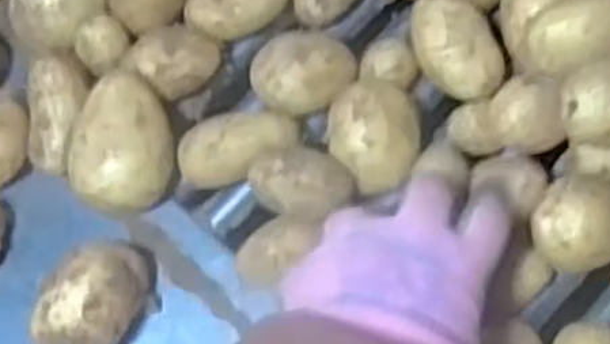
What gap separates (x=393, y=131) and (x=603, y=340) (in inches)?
5.77

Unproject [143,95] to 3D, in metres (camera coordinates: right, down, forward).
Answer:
(-0.080, -0.038, 0.541)

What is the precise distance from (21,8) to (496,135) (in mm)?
265

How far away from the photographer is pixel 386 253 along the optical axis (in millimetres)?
422

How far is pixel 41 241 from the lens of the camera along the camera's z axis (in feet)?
1.899

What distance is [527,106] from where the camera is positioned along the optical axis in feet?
1.645

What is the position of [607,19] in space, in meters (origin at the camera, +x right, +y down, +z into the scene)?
(0.142, -0.072, 0.480)

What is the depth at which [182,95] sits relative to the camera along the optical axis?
0.565 meters

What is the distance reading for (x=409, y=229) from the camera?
0.438 metres

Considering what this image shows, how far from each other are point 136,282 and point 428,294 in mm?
174

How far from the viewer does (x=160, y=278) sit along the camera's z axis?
54.6 cm

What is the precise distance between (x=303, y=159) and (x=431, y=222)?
92 millimetres

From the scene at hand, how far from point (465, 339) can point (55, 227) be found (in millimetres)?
272

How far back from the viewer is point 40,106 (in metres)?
0.559

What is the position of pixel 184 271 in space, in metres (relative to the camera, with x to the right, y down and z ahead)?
(-0.062, 0.052, 0.547)

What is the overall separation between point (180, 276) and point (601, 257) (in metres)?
0.215

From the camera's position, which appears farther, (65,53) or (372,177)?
(65,53)

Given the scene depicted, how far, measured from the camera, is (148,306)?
0.538m

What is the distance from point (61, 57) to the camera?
0.573m
